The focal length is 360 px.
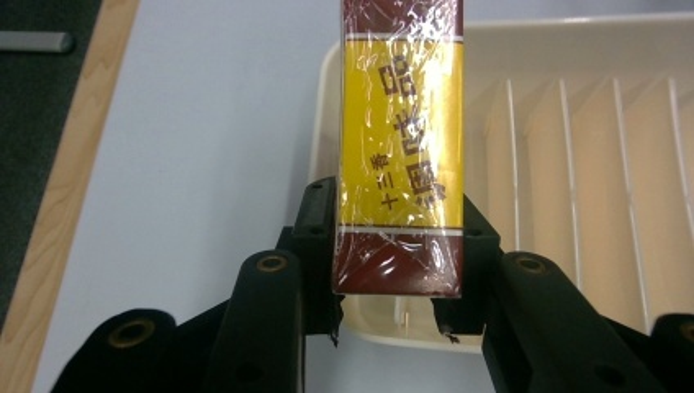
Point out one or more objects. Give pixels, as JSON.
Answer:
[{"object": "yellow-and-maroon box", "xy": [401, 154]}]

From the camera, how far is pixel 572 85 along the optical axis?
0.187m

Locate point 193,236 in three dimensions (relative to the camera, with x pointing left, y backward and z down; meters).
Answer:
(0.112, -0.258, 0.029)

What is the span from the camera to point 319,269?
3.11 inches

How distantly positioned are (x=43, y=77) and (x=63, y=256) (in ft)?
4.260

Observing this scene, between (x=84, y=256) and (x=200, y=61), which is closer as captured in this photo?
(x=84, y=256)

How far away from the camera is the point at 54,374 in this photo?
0.814 ft

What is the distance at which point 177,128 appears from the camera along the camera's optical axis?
11.23 inches

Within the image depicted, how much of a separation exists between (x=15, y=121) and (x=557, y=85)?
5.154 ft

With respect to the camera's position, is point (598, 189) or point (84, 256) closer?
point (598, 189)

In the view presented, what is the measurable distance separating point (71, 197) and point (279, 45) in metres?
0.219

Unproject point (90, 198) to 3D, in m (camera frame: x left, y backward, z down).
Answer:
(0.204, -0.281, 0.002)

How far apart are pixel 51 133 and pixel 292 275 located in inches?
56.62

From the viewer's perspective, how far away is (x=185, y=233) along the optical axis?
0.260m

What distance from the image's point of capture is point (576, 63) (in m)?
0.171

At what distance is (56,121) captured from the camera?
3.750 ft

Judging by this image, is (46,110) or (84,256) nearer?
(84,256)

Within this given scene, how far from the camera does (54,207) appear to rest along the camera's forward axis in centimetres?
30.6
